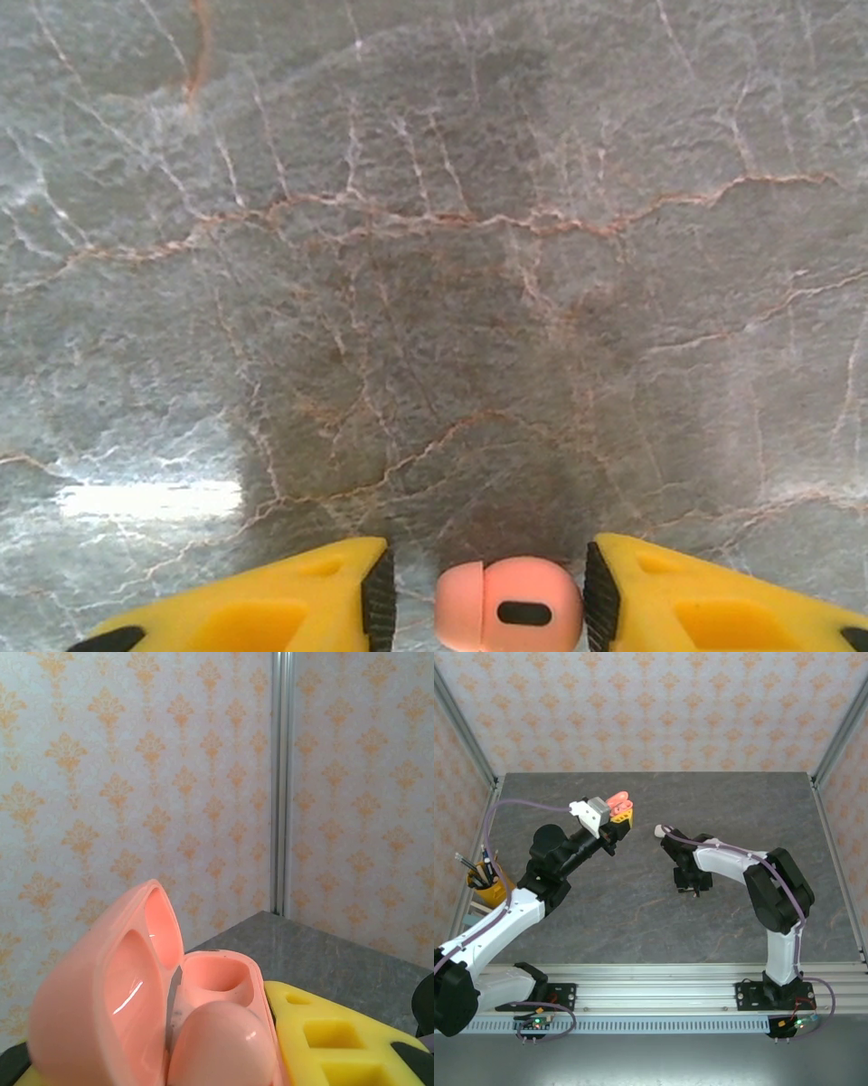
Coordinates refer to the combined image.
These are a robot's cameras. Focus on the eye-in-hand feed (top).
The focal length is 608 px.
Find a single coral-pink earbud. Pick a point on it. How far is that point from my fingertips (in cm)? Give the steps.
Where the fingertips would meet: pixel (492, 561), depth ≈ 9.3 cm
Single coral-pink earbud: pixel (507, 610), depth ≈ 8.4 cm
Forward = object depth − fingertip depth = 8.4 − 9.3 = -0.9 cm
Right of the fingertips ≈ 0.2 cm
Down from the fingertips ≈ 0.3 cm
Total distance = √(forward² + right² + down²) = √((-0.9)² + 0.2² + 0.3²) = 1.0 cm
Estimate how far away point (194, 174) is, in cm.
7.4
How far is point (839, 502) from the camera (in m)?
0.098
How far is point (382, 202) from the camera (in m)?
0.077
